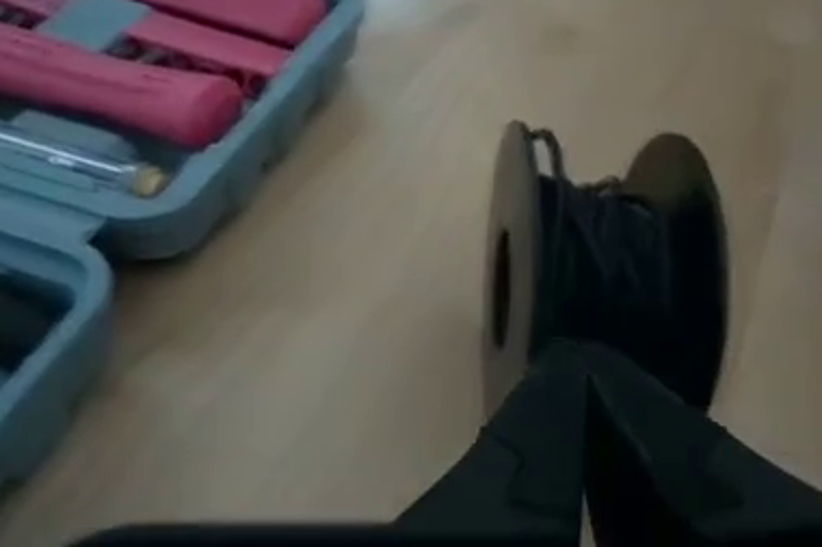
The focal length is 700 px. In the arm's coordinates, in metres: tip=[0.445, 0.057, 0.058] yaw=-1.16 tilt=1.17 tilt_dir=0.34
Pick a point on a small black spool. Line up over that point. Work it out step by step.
Small black spool: at (600, 269)
Spot straight below the gripper: (519, 525)
Offset right in the picture ≈ 0.004 m
Offset up in the picture ≈ 0.018 m
Picture right, in the arm's axes = (cos(yaw), sin(yaw)) = (cos(-1.16), sin(-1.16)) = (0.399, -0.917)
Picture up, in the arm's axes = (-sin(yaw), cos(yaw)) = (0.917, 0.399)
Move = offset right × picture right + offset up × picture up = 0.004 × (0.399, -0.917) + 0.018 × (0.917, 0.399) = (0.018, 0.004) m
New position = tip + move = (0.445, 0.057) + (0.018, 0.004) = (0.463, 0.061) m
Length of the move = √(0.018² + 0.004²) = 0.018 m
Lined up already (within 0.02 m)? 0.018 < 0.02, so yes
